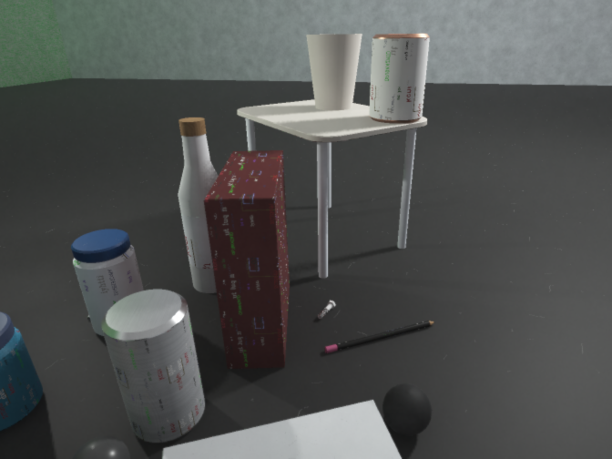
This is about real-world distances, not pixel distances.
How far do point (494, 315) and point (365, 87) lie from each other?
235.7cm

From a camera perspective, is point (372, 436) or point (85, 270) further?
point (85, 270)

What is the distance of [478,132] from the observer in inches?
56.27

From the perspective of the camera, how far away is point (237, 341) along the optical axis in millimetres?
425

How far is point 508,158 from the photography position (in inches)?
44.79

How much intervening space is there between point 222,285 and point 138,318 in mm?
87

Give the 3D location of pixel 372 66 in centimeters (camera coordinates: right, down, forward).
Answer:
(9.0, -21.8, 54.8)

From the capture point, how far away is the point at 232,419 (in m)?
0.384

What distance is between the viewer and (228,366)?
44.0cm

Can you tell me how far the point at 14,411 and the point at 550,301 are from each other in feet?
2.002

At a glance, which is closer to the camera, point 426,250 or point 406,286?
point 406,286

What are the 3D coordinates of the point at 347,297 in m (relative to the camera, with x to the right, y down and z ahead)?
(0.056, 0.092, 0.555)

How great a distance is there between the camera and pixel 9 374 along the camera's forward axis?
1.209 ft

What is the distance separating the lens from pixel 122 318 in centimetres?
32.9

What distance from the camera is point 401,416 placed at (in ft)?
1.127

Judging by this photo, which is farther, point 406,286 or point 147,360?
point 406,286

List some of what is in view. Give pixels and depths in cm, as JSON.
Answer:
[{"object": "ball", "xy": [407, 409], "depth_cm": 34.3}, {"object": "cup", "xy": [333, 69], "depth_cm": 62.3}, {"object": "box", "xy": [250, 258], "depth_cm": 38.3}]

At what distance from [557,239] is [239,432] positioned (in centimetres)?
63.0
